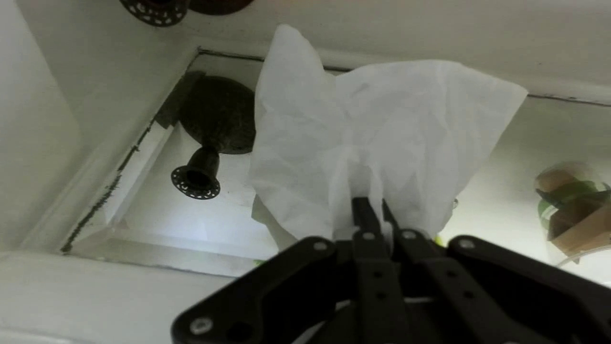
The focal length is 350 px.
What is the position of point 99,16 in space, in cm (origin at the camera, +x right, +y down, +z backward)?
(-13.1, -9.9, -22.0)

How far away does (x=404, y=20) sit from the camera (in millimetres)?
274

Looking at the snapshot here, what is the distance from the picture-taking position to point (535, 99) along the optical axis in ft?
0.98

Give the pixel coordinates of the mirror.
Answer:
[191,224]

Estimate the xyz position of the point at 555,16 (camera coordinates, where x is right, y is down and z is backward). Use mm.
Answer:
(180, -116, -256)

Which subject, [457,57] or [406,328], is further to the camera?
[457,57]

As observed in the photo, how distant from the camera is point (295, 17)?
0.28 meters

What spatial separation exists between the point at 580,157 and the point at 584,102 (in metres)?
0.05

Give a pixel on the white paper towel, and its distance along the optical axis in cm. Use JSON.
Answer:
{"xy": [391, 120], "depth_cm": 16.5}

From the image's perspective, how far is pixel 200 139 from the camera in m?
0.33

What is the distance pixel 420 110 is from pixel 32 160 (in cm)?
17.5

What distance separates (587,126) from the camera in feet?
1.00

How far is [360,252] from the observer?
11.3cm

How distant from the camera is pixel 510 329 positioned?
0.07 metres

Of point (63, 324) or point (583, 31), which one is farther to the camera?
point (583, 31)

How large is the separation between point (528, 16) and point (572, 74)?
65 mm

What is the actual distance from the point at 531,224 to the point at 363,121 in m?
0.33

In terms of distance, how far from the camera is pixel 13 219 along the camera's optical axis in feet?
0.48

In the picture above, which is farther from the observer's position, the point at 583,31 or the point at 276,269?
the point at 583,31
